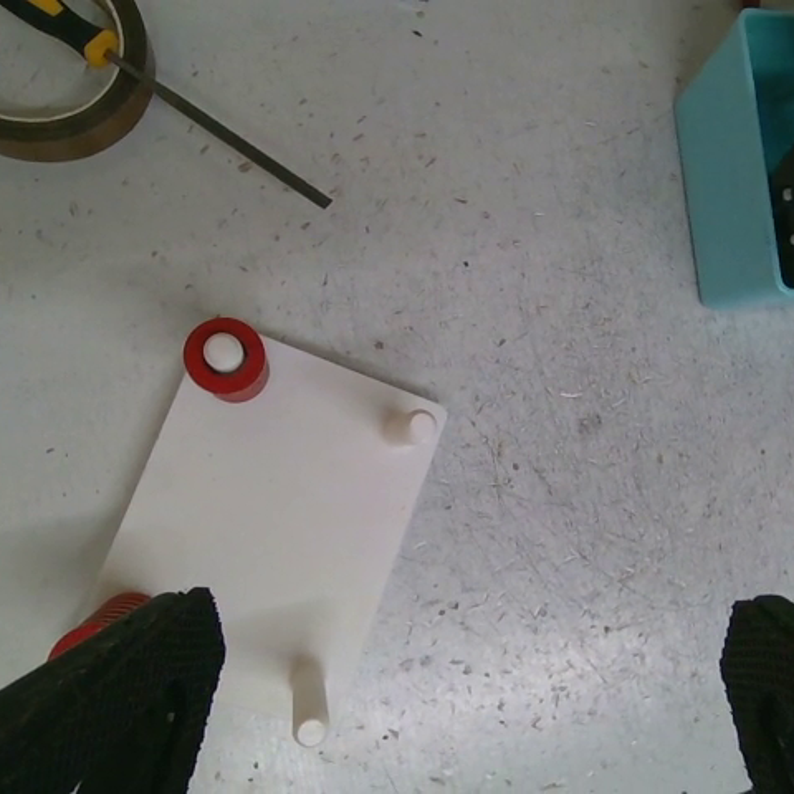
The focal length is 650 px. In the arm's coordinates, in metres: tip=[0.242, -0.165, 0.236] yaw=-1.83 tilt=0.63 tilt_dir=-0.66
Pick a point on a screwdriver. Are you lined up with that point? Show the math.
Screwdriver: pixel (95, 42)
Spot straight below the gripper: (356, 531)
Offset right in the image ≈ -0.120 m
Offset up in the image ≈ 0.214 m
Image right, in the arm's axes = (cos(yaw), sin(yaw)) = (cos(-1.83), sin(-1.83)) = (-0.256, -0.967)
Image up, in the arm's axes = (-sin(yaw), cos(yaw)) = (0.967, -0.256)
Move = offset right × image right + offset up × image up = -0.120 × (-0.256, -0.967) + 0.214 × (0.967, -0.256) = (0.238, 0.061) m
New position = tip + move = (0.242, -0.165) + (0.238, 0.061) = (0.480, -0.104) m
Distance to move = √(0.238² + 0.061²) = 0.246 m
Lined up (within 0.02 m)? 0.246 ≥ 0.02, so no
